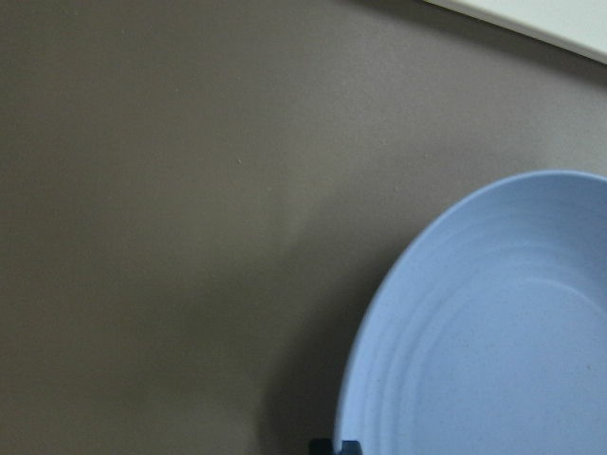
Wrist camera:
Q: Please tell me the depth of the point at (x=256, y=344) as seen from the camera. Measure in centimeters.
A: 18.1 cm
Q: Guess how far the point at (x=460, y=379) is from the lens. Measure in centimeters.
A: 19.3 cm
Q: Taking 30 cm as the threshold, is the point at (x=469, y=45) beyond it from the camera? True or false?
A: false
Q: What's the camera's distance to the point at (x=33, y=47)? Measure in centimeters.
A: 17.4 cm
Q: Give me the range from the camera to the point at (x=452, y=296). Measure in centimeters.
A: 19.2 cm
Q: i need the depth for the point at (x=327, y=19)
Measure in centimeters.
A: 21.1 cm
